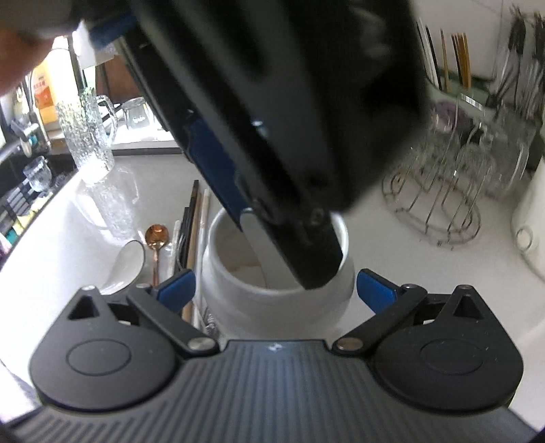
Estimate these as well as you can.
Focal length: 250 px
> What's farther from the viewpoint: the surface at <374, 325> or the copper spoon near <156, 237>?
the copper spoon near <156, 237>
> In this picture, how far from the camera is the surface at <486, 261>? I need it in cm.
approx. 23.7 cm
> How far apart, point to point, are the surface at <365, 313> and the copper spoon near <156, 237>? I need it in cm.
approx. 23.6 cm
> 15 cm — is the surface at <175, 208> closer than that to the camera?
no
